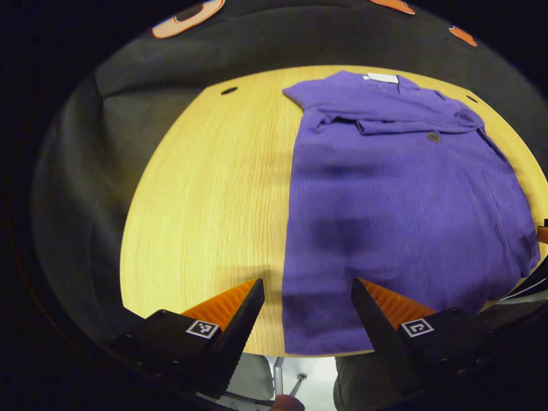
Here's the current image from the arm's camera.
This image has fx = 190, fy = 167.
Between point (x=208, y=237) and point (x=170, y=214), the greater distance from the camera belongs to point (x=170, y=214).
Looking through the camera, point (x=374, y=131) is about 0.222 m away.
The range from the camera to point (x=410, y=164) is 0.185 m.
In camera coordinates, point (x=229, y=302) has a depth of 0.104 m.
